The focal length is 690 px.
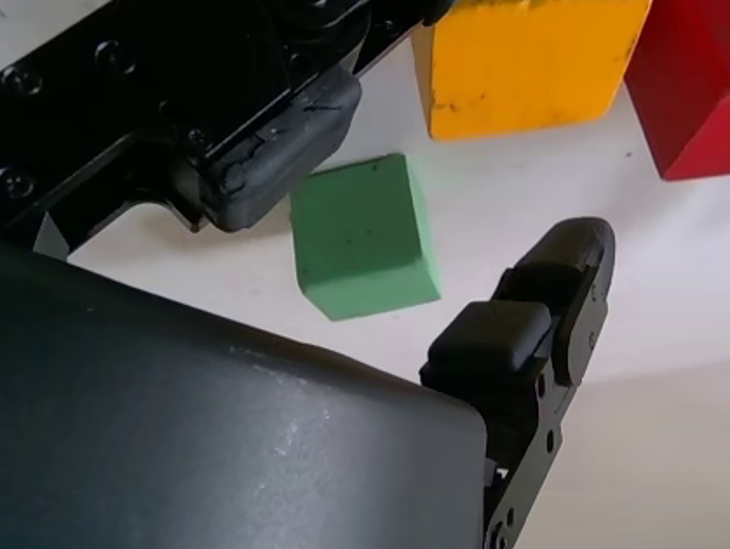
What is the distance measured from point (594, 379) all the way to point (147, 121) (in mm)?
653

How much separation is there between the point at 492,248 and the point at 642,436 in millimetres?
430

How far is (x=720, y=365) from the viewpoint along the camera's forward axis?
682 millimetres

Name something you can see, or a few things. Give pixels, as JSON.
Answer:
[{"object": "yellow block", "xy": [535, 14]}]

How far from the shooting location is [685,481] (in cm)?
66.5

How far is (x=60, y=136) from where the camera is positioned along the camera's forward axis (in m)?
0.076

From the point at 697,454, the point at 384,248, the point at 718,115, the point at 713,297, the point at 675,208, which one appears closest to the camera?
the point at 718,115

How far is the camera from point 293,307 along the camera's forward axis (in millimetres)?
402

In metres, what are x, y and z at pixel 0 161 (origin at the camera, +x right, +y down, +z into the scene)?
(-0.038, -0.012, 0.074)

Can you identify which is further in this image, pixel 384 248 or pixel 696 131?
pixel 384 248

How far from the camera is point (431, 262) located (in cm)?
27.2

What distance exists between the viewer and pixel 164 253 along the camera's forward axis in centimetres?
32.9

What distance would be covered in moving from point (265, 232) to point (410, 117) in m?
0.101

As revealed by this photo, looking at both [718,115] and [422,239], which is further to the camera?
[422,239]

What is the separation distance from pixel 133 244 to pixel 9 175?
10.00 inches

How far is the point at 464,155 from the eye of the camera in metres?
0.279

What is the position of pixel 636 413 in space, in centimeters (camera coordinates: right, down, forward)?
(28.1, 14.4, 69.1)

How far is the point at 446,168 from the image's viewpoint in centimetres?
28.6
